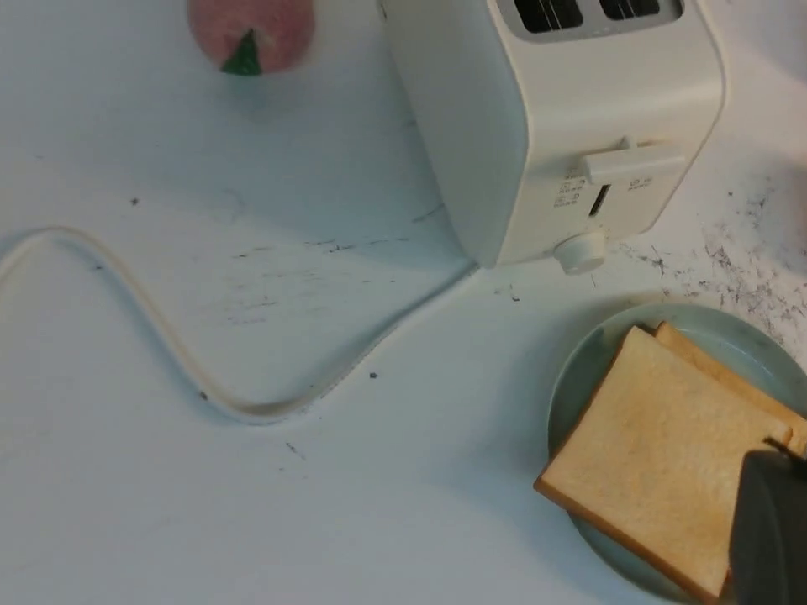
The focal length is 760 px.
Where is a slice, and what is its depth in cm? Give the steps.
Pixel: (640, 476)
Endpoints: (621, 543), (724, 388)
Apparent span = sqrt((724 - 621)**2 + (543 - 388)**2) = 186 px
True span ~ 11.3 cm
Distance = focal length * true span / apparent span = 760 * 11.3 / 186 = 46.2 cm
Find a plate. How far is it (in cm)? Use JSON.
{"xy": [726, 337], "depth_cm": 50.1}
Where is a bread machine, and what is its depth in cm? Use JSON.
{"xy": [566, 89], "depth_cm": 34.1}
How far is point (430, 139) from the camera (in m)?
0.467
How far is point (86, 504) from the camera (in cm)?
39.5
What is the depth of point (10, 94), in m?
0.465
